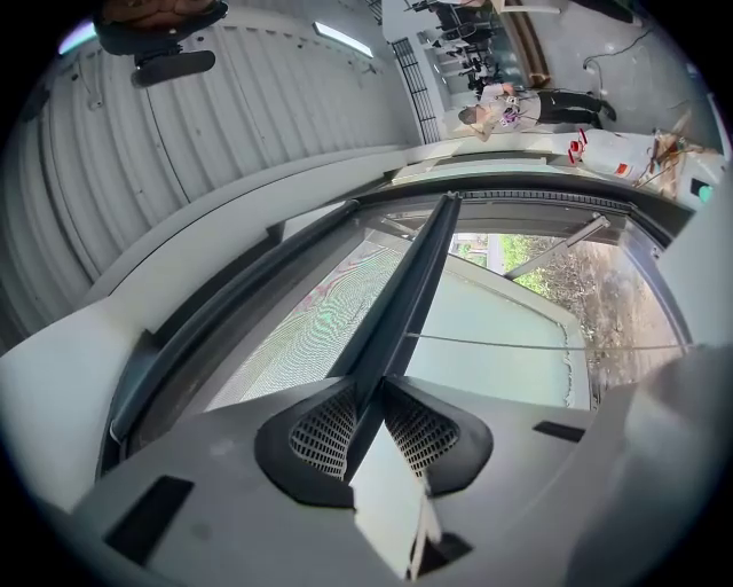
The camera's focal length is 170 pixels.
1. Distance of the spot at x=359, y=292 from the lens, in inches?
The camera is 16.9 inches from the spot at x=359, y=292.
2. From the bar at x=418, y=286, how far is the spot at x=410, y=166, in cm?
About 227.5 centimetres apart.
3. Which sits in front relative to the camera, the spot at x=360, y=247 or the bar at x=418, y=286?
I'd say the bar at x=418, y=286.
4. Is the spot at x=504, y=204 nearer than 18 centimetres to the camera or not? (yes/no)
No.
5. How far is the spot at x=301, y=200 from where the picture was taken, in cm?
Maybe 113.6 centimetres.
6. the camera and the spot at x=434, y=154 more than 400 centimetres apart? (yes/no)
No.
